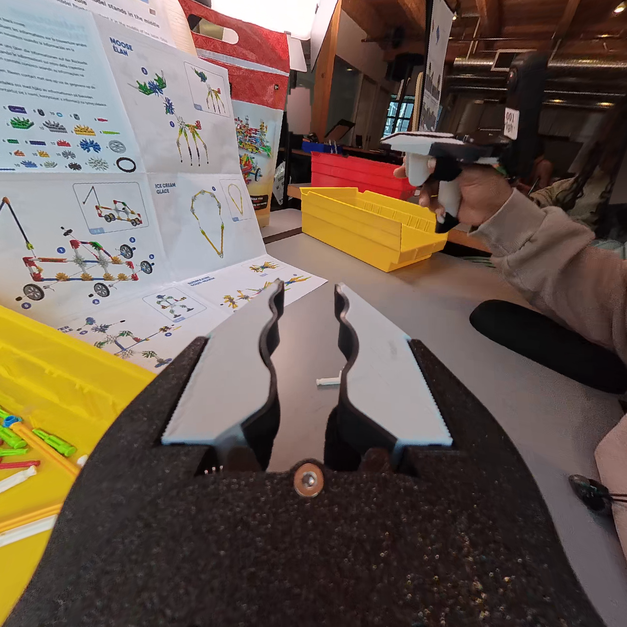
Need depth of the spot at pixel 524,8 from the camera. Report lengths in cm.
That's 451.5 cm.
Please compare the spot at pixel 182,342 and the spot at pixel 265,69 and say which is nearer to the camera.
Looks like the spot at pixel 182,342.
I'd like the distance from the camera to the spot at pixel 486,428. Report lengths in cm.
Depth: 6.6 cm.
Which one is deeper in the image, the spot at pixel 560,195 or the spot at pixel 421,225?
The spot at pixel 560,195 sits farther back.
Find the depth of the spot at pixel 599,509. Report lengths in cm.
19.4 cm, roughly.
